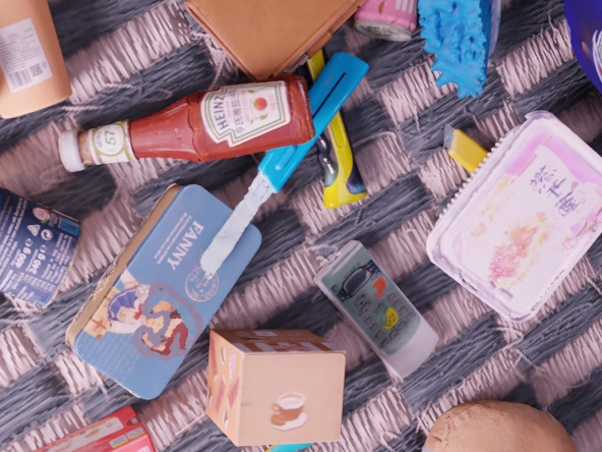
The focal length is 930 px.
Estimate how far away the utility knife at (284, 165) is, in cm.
78.6
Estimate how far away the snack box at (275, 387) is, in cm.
79.6
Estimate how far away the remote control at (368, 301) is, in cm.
87.1
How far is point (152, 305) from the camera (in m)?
0.75
